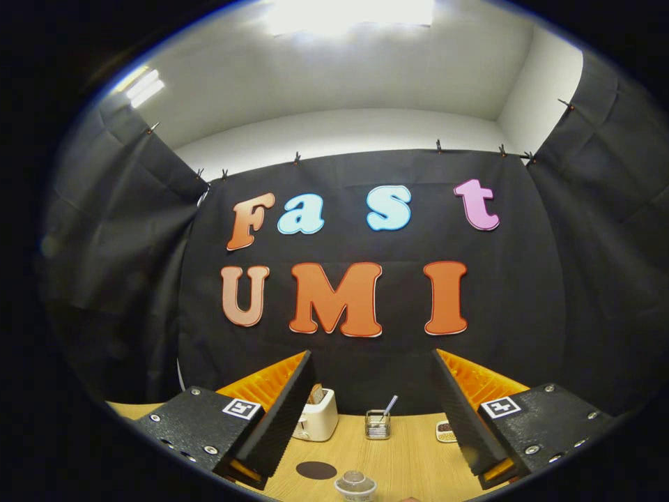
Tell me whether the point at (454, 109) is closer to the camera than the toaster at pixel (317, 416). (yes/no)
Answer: no
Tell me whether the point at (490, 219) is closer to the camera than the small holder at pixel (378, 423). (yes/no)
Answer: no
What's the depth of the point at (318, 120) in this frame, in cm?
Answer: 166.7 cm, roughly.
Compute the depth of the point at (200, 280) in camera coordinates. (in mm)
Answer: 1027 mm or so.
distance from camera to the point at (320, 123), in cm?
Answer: Roughly 163.4 cm from the viewpoint.
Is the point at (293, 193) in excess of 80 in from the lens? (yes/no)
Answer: no
